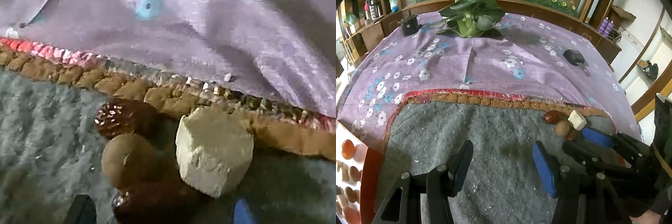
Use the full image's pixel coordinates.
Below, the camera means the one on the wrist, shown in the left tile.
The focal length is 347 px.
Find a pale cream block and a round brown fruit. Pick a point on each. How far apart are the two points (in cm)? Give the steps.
Pale cream block: at (214, 159), depth ≈ 11.6 cm
Round brown fruit: at (129, 160), depth ≈ 13.0 cm
Difference across the image ≈ 3.0 cm
Depth difference = 13.0 - 11.6 = 1.4 cm
Distance = sqrt(difference across the image^2 + depth difference^2) = sqrt(3.0^2 + 1.4^2) = 3.3 cm
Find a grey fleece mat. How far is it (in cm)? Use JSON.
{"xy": [19, 122], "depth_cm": 17.8}
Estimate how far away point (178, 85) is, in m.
0.16
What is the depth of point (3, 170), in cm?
16.2
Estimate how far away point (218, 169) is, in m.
0.12
